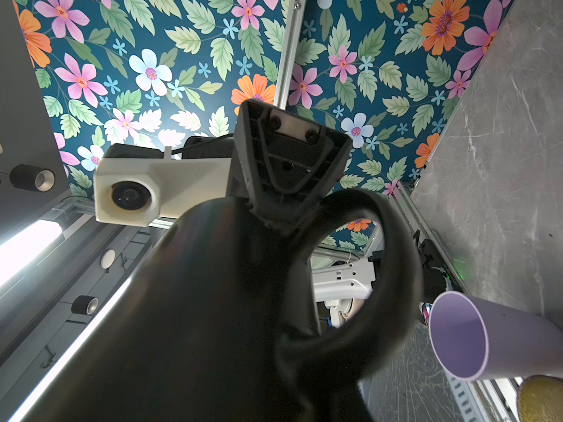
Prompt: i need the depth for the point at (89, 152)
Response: 713mm

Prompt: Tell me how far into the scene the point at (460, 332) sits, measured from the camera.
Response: 283mm

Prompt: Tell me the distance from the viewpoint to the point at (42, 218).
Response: 683mm

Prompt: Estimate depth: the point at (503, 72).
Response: 370mm

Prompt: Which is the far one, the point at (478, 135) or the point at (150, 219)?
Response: the point at (478, 135)

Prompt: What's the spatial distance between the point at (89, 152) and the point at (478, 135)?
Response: 945mm

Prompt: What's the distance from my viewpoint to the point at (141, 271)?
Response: 81mm

